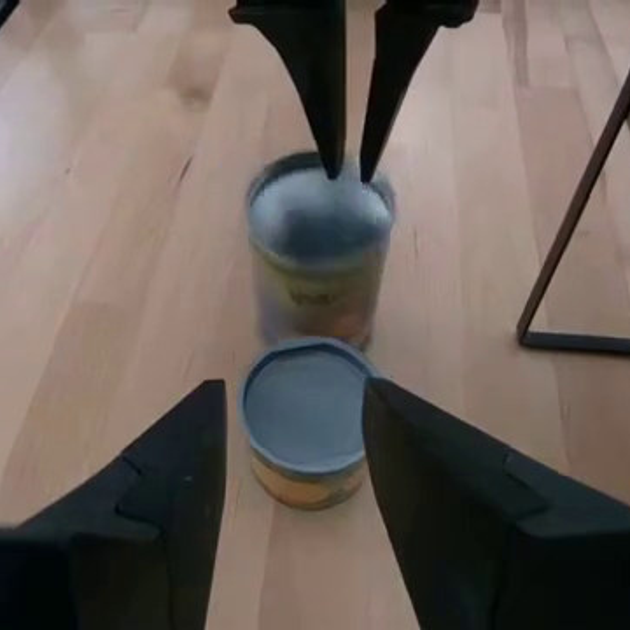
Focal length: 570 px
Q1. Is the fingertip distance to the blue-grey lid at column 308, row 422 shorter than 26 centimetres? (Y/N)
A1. Y

